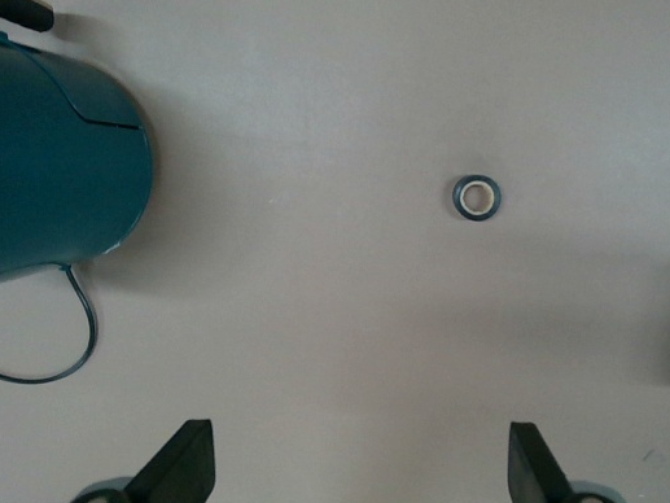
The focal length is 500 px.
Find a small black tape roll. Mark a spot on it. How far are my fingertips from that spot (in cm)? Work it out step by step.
Where the fingertips would meet: pixel (361, 454), depth ≈ 16.4 cm
Small black tape roll: pixel (476, 213), depth ≈ 58.1 cm
Forward = object depth − fingertip depth = 58.1 − 16.4 = 41.7 cm
Right of the fingertips ≈ 10.7 cm
Down from the fingertips ≈ -12.2 cm
Distance = √(forward² + right² + down²) = √(41.7² + 10.7² + (-12.2)²) = 44.7 cm
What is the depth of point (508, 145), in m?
0.574
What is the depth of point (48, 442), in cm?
64.9
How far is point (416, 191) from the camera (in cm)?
58.5
